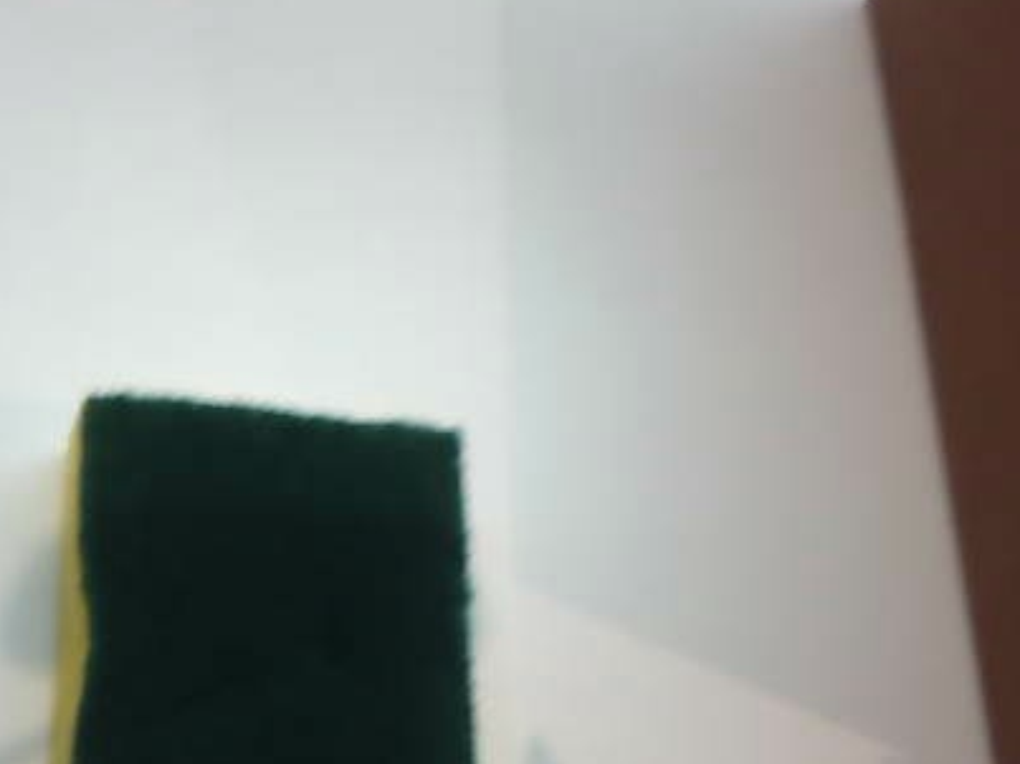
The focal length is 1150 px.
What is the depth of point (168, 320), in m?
0.233
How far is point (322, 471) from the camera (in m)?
0.203
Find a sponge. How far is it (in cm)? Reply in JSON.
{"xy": [274, 737], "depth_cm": 18.6}
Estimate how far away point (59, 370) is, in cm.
22.1
